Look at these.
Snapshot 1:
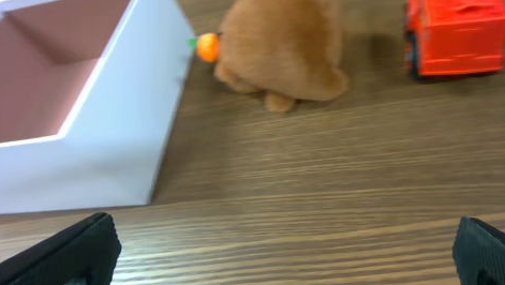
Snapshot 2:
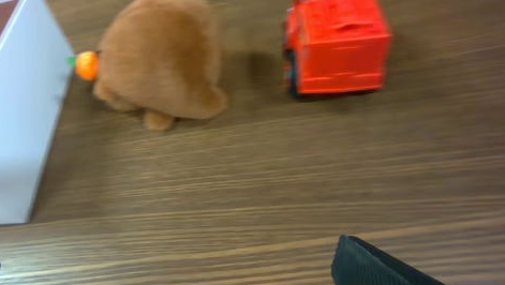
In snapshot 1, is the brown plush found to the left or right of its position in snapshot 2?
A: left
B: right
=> B
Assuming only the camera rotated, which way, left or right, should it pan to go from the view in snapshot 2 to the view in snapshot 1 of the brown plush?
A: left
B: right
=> A
